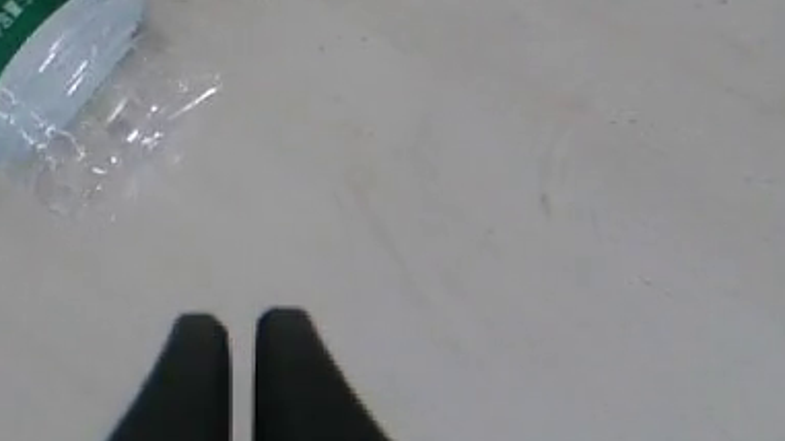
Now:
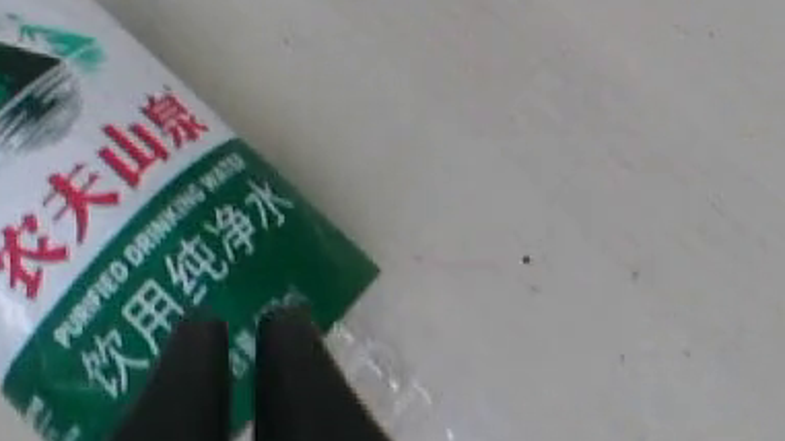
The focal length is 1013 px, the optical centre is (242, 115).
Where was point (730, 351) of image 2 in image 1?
[391, 37]
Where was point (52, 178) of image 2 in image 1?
out of view
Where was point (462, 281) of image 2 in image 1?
[208, 15]
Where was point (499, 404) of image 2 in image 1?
[239, 100]
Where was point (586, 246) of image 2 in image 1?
out of view
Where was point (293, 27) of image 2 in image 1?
out of view
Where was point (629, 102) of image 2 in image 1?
out of view
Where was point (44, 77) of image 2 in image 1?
out of view
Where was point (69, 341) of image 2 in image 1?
out of view
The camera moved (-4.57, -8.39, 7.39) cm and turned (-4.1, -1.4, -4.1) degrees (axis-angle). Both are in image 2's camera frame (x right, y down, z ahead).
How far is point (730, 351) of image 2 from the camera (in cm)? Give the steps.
Match in image 1: (391, 37)
Lens distortion: small
Without the rotation = (391, 37) rotated by (4.1, 1.4, 4.1) degrees = (426, -25)
Disparity in y = -25 − 351 = -376 px
Pixels from centre = -25 − 115 = -140 px
Depth = (focal length × move down − pixels from centre × move ahead) / disparity = (1013 × (-8.39) − (-140) × 7.39) / (-376) = (-8499.07 − (-1034.6)) / (-376) = -7464.47 / (-376) = 19.9 cm
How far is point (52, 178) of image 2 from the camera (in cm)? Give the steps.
Match in image 1: out of view, so can't triangulate
Estimated depth ≈ 17.6 cm
